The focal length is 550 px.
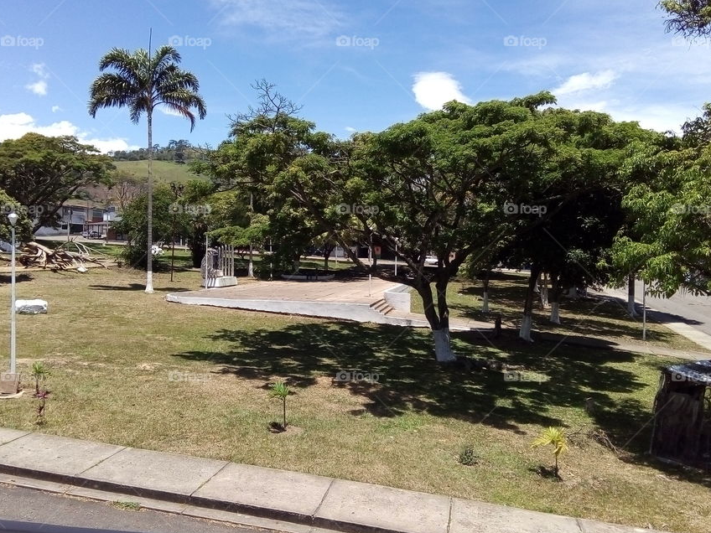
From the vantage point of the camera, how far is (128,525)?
5405 mm

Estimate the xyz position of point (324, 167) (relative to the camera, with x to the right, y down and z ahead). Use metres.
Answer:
(-0.66, -2.15, 11.88)

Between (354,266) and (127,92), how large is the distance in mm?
25783

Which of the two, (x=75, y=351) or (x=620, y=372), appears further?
(x=620, y=372)

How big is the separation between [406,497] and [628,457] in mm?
4023

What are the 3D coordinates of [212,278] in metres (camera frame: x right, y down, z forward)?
(-6.85, 0.58, 26.20)

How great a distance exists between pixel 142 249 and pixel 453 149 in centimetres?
2864

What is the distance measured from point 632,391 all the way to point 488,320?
1097 cm

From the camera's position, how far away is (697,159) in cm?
755

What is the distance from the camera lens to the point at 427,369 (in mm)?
13217

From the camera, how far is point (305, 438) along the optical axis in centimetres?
804

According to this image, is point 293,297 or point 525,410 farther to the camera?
point 293,297

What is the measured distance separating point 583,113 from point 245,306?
13633 mm

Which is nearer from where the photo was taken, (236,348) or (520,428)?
(520,428)

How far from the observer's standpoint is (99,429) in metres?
7.87

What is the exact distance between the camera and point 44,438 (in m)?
7.39

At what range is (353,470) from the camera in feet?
22.9

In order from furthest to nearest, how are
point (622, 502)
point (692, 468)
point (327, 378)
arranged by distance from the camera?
point (327, 378) > point (692, 468) > point (622, 502)

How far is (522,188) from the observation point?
12451 millimetres

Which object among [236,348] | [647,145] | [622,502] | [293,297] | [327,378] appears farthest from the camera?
[293,297]

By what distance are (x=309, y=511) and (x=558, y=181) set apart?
9.69m

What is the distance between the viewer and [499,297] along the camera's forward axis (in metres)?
35.4

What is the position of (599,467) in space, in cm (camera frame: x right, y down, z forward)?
(342, 281, 783)
